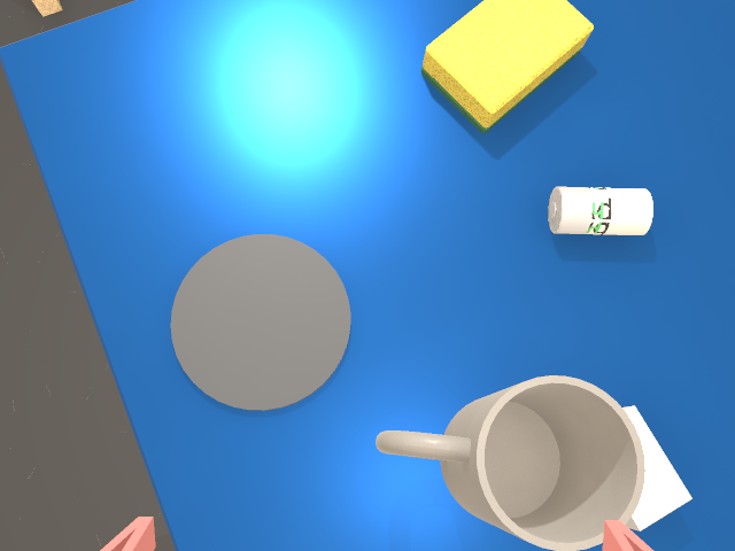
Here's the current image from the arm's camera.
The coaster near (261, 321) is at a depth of 14.5 inches.
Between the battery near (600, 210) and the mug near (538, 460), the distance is 5.4 inches.
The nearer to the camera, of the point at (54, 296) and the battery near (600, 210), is the battery near (600, 210).
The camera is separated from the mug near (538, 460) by 14.0 inches.
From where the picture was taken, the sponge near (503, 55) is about 15.2 inches away.
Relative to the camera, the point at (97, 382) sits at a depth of 46.3 inches.
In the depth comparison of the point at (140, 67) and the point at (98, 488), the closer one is the point at (140, 67).
